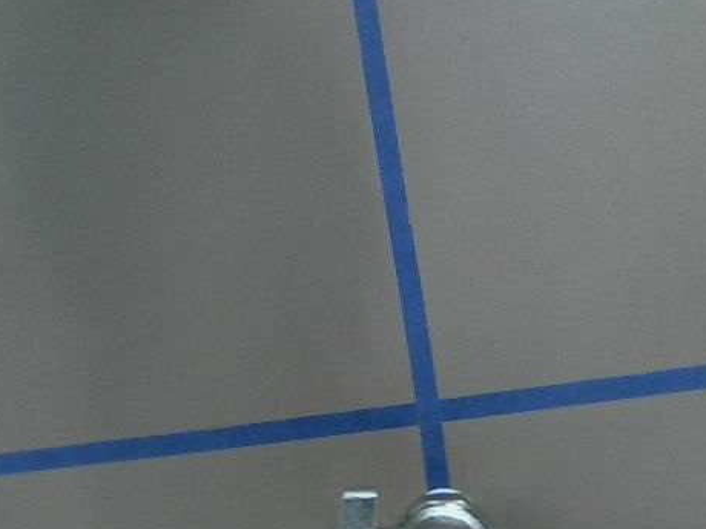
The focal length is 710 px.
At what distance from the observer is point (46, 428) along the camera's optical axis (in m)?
0.328

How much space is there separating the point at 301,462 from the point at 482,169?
0.491 ft

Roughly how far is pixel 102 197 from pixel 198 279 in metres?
0.059

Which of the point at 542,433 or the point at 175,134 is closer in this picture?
the point at 542,433

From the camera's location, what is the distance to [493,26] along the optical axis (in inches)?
11.92

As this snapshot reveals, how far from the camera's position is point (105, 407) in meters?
0.324

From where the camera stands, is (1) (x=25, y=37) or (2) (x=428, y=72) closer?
(2) (x=428, y=72)

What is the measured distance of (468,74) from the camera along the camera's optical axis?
30.4 centimetres

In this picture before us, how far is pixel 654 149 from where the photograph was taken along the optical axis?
29.1cm

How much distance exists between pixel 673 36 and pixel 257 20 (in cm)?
17.7

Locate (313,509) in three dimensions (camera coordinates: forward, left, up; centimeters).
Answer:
(30.7, 1.7, -10.8)

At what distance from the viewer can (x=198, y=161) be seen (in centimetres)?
32.1

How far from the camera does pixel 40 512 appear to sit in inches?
12.86

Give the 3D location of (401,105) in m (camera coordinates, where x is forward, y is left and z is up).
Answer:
(0.308, -0.021, 0.069)

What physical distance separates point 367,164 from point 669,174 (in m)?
0.126

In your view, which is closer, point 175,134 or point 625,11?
point 625,11

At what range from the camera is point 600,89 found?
0.295m

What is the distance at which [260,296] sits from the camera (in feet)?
1.031

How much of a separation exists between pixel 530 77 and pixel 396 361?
0.133 metres

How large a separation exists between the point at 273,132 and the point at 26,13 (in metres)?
0.129

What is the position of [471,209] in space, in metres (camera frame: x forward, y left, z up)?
(0.302, -0.051, 0.024)
